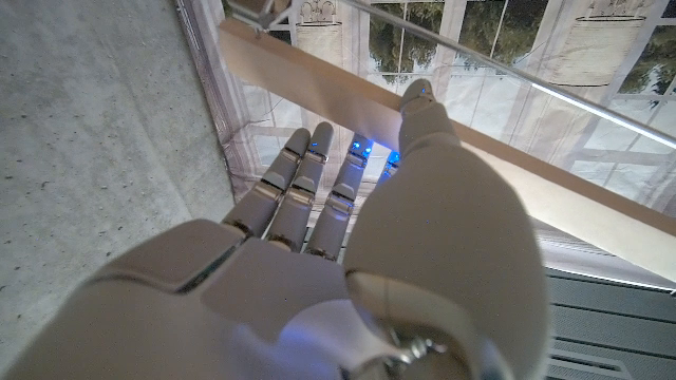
Between the point at (617,219) and the point at (408,49), how far is it?
Options: 52.1 centimetres | 31.2 centimetres | 18.7 centimetres | 11.2 centimetres
52.1 centimetres
For this image, determine the depth of the point at (318,246).
Options: 11.8 centimetres | 5.3 centimetres
11.8 centimetres
How far back from the lens is the point at (308,198)?
Options: 119.2 centimetres | 56.6 centimetres | 12.8 centimetres | 26.9 centimetres
12.8 centimetres
closest to cam between the point at (100,67) and the point at (131,138)?
Options: the point at (131,138) | the point at (100,67)
the point at (100,67)
